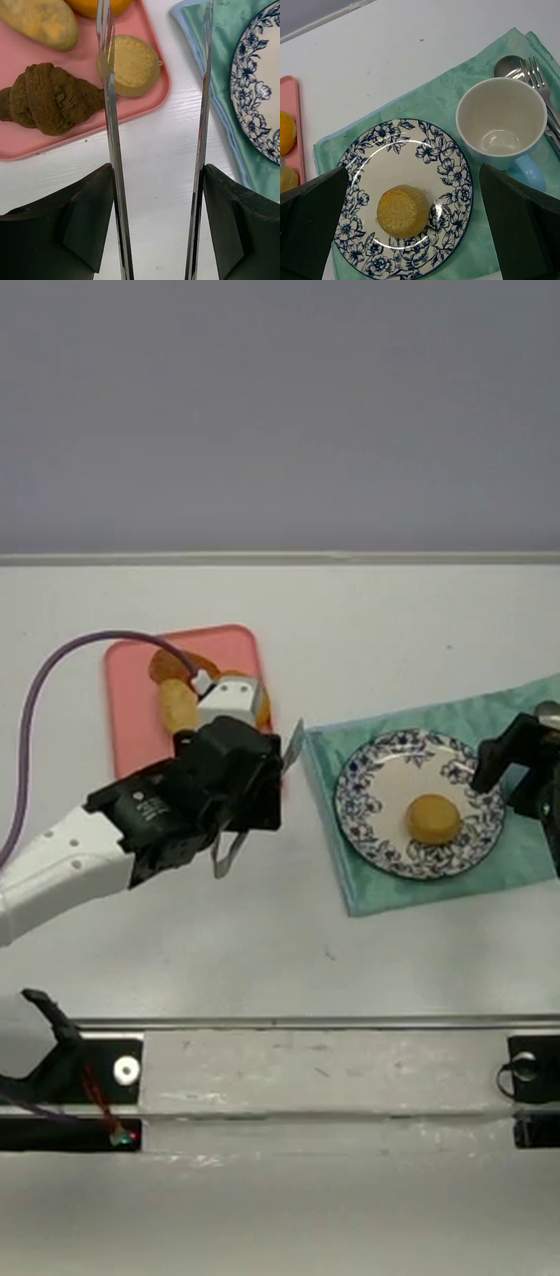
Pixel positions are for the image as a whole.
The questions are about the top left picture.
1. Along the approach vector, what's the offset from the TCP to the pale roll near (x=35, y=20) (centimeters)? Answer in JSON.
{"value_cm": 13.7}
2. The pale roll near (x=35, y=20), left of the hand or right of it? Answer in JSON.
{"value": "left"}
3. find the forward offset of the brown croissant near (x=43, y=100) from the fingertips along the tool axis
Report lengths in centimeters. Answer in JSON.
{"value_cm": 7.6}
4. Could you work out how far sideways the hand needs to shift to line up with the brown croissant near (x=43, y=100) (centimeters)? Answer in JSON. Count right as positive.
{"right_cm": -10.5}
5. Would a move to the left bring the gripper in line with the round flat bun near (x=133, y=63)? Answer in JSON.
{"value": true}
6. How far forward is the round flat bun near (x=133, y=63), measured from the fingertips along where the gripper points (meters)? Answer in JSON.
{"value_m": 0.123}
